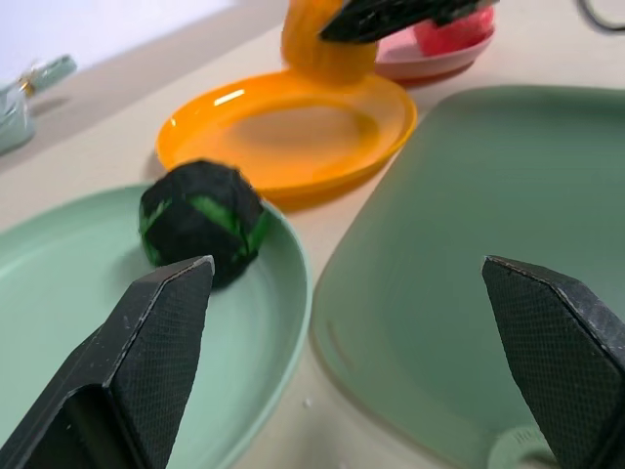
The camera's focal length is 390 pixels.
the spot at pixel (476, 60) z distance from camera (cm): 38.8
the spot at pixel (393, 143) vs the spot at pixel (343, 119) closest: spot at pixel (393, 143)
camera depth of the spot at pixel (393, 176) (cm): 25.0
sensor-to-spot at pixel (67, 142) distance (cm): 36.1
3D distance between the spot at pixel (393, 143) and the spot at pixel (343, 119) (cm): 6.5
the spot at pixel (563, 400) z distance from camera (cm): 7.0
